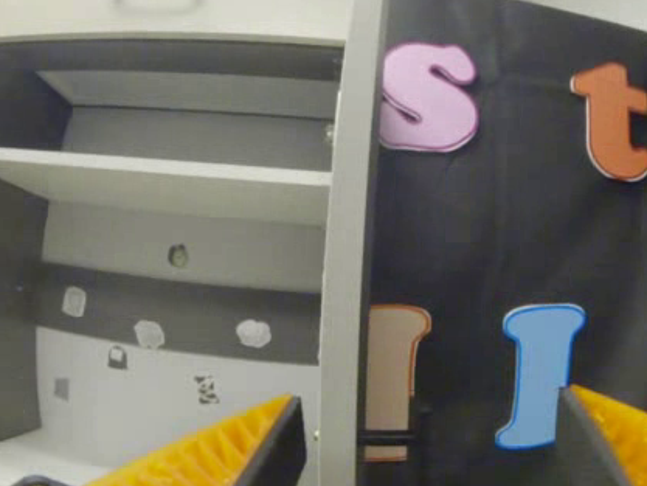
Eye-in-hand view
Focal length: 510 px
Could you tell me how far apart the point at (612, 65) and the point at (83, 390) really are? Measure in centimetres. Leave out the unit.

112.2

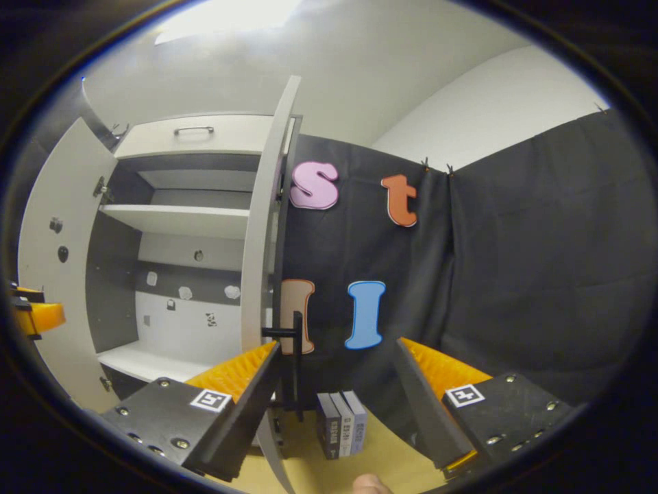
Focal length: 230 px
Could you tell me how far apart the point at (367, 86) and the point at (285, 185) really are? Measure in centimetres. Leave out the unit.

138.3

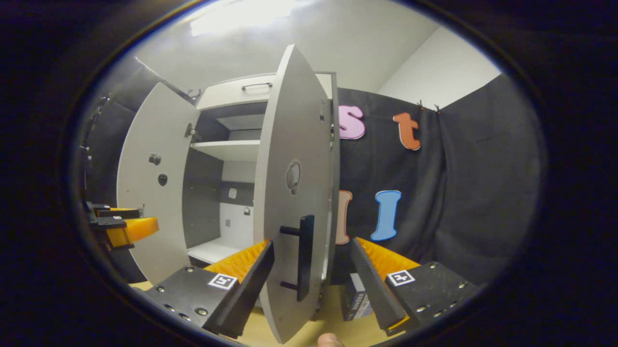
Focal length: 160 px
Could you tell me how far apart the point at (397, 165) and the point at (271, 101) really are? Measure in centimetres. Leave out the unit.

71.9

